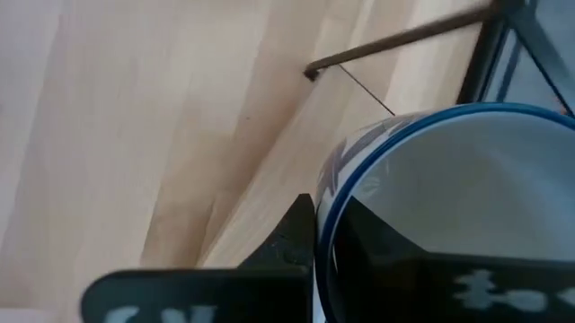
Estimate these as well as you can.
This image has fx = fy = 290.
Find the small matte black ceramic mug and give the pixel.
No small matte black ceramic mug in this image.
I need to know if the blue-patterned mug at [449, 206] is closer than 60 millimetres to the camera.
No.
